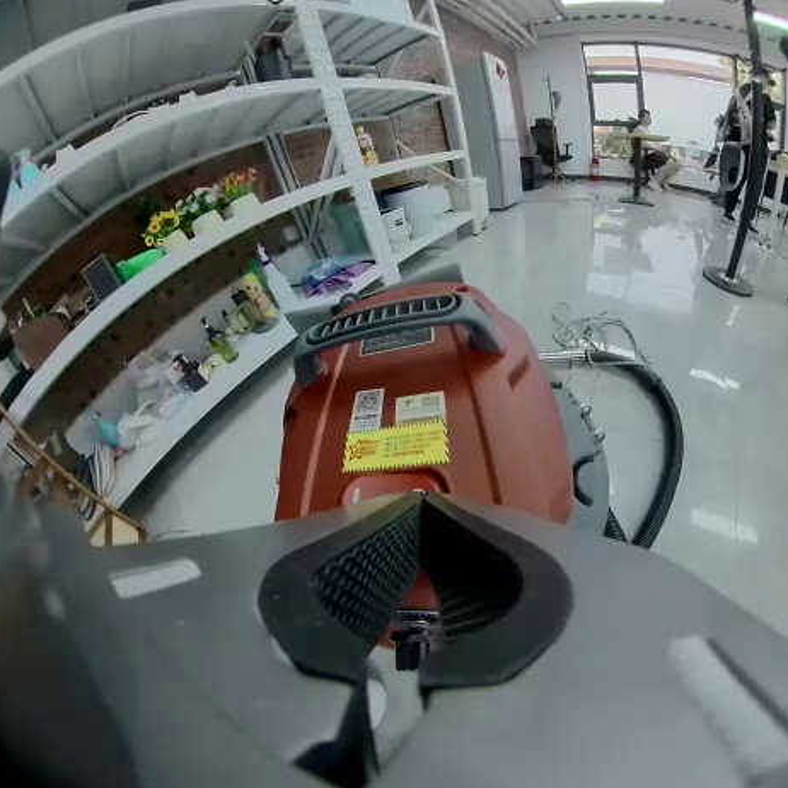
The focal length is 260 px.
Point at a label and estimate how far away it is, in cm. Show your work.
Pixel: (417, 444)
Edges: (344, 453), (448, 440)
Size in pixels = √((448 − 344)² + (453 − 440)²) = 105 px
Actual size ≈ 5.7 cm
Depth = focal length × actual size ÷ size in pixels = 260 × 5.7 ÷ 105 = 14.1 cm
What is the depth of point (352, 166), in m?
0.846
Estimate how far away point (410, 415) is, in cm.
14.4
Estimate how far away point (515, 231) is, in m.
1.673
